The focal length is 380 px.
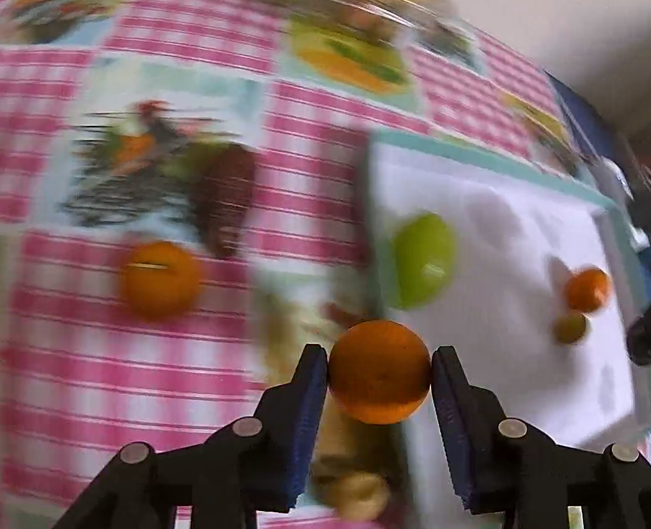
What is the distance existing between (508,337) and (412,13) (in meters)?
0.259

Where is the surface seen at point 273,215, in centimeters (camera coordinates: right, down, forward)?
(-2.7, -2.5, 20.0)

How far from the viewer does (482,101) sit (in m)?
0.320

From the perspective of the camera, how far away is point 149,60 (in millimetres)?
200

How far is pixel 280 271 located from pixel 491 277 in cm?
14.0

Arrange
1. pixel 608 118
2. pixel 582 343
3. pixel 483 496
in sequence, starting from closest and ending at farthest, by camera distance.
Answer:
pixel 483 496 < pixel 582 343 < pixel 608 118

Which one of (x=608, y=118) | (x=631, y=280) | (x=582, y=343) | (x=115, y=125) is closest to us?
(x=115, y=125)

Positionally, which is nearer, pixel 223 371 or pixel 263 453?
pixel 263 453

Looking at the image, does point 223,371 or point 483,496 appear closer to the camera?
point 483,496

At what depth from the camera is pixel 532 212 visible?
0.282 m

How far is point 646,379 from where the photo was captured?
0.846 ft

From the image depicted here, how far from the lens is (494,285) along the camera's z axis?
235 mm

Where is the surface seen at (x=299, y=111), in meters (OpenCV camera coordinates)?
(-0.018, -0.096, 0.228)

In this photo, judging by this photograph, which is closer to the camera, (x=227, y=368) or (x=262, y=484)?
(x=262, y=484)

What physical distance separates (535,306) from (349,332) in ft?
0.615

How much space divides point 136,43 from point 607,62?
637 mm

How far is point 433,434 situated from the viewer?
0.599 ft

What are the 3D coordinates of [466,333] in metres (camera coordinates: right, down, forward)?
(0.083, 0.041, 0.214)

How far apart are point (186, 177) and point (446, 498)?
0.219 metres

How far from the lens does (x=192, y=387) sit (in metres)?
0.155

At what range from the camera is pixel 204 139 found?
0.656 feet

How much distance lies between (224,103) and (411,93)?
149 millimetres

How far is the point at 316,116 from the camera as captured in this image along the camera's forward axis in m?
0.231
